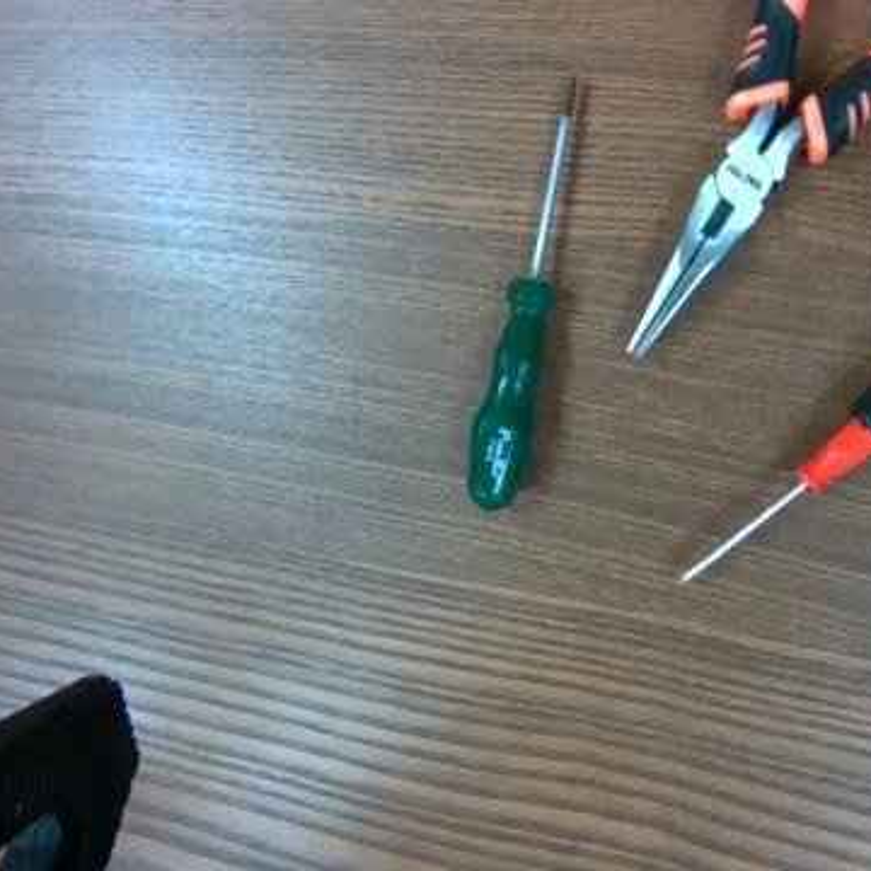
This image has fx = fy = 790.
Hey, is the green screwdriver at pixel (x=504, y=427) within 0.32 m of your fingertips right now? yes
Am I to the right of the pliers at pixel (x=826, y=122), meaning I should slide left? no
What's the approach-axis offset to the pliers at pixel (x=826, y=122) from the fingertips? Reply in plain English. Along the tool axis, the pliers at pixel (x=826, y=122) sits beyond the tool tip by 165 mm.
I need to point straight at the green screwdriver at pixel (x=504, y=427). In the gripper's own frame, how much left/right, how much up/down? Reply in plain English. To line the gripper up with the green screwdriver at pixel (x=504, y=427) in its own frame, it should move 3 mm to the left and 29 mm down.
